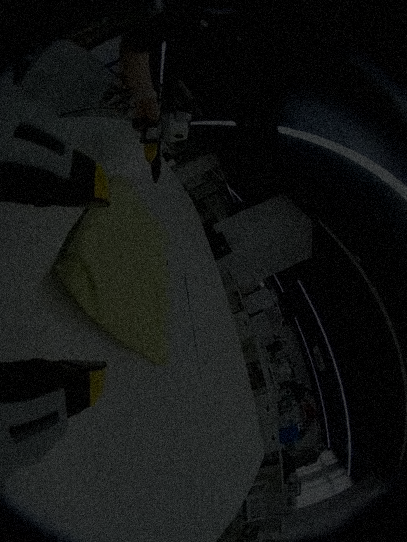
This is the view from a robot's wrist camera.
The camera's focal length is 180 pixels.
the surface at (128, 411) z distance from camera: 0.150 meters
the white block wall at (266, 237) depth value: 2.715 meters
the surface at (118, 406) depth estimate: 0.142 meters
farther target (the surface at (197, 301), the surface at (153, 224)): the surface at (197, 301)
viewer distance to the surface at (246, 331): 2.173 meters
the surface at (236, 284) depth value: 2.608 meters
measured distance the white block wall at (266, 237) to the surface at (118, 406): 3.034 meters
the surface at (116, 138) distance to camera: 0.459 meters
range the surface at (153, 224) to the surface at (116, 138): 0.419 meters
